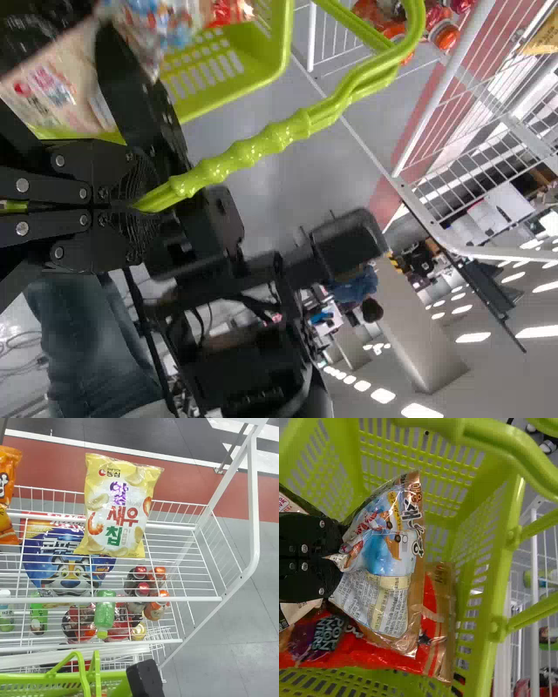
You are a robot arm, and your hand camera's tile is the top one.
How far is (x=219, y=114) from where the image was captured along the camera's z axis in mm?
1690

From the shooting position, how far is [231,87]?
0.382 m

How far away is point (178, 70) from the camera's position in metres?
0.388

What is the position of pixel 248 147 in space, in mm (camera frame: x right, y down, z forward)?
(-14, -26, 153)

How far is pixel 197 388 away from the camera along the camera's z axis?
0.756 ft

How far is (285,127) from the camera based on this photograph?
153 mm

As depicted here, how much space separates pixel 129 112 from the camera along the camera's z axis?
0.714 ft

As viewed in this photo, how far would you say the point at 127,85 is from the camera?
0.701 feet

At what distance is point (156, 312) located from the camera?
227 mm

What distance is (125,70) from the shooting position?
21.3 cm
